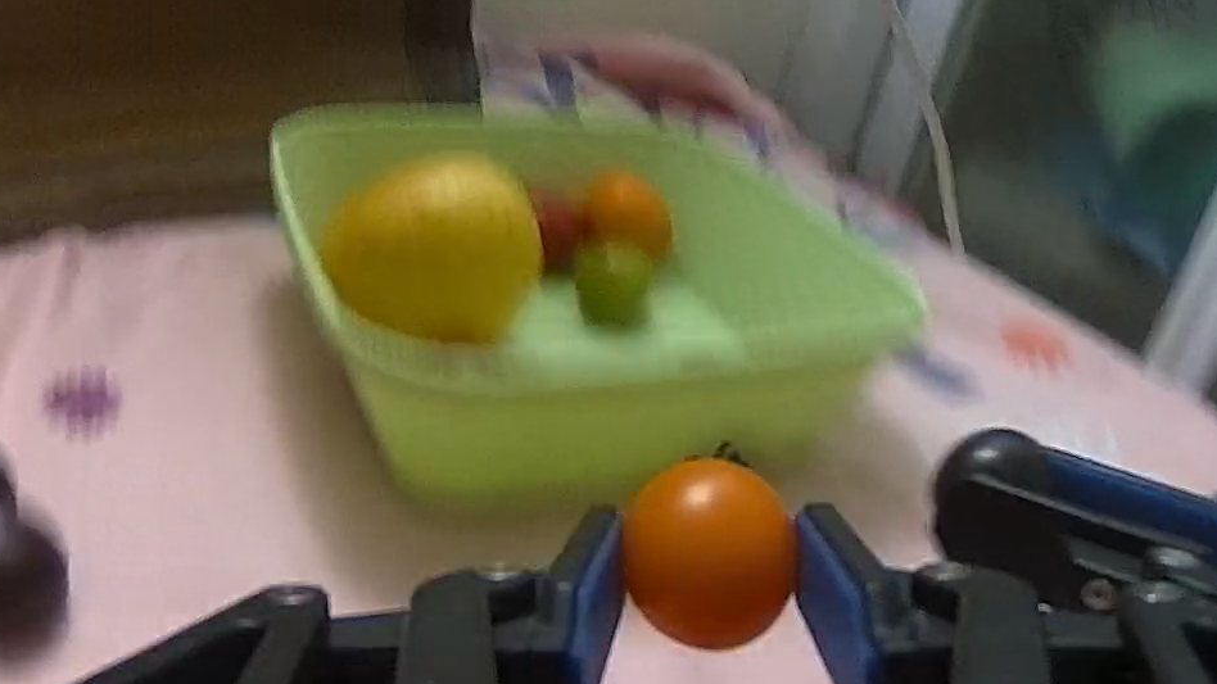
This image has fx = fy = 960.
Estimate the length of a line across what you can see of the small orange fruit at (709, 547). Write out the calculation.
Physical span ≈ 3.1 cm
Opposite edges: (709, 458), (709, 651)
Span in pixels = 651 - 458 = 193 px
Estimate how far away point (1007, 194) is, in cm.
62.2
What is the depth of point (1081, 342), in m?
0.412
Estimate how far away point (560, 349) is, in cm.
31.0
